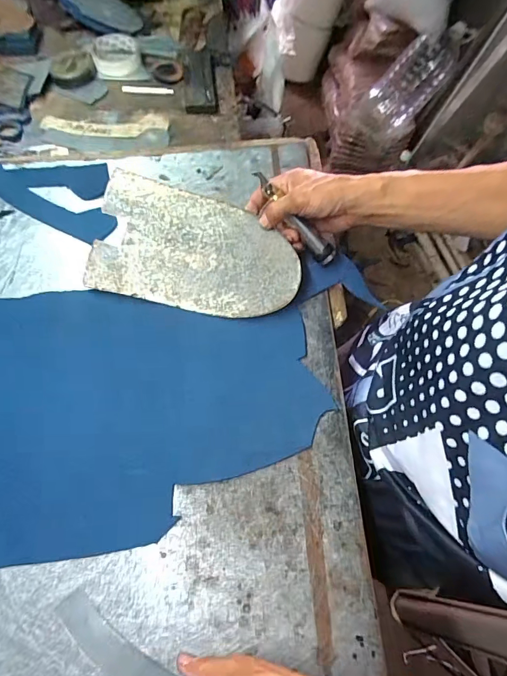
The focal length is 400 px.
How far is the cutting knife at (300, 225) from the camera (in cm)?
49.7
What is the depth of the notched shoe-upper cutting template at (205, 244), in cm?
50.4
